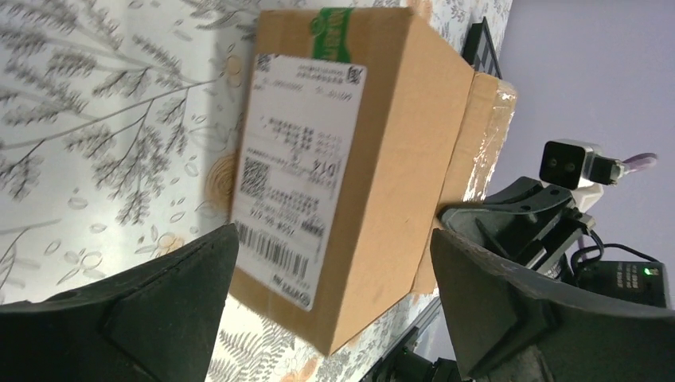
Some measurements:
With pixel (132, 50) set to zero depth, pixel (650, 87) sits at 502 millimeters.
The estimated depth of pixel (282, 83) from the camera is 181 millimeters.
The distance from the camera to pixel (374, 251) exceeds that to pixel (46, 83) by 55 millimeters.
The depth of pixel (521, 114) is 776 millimeters.
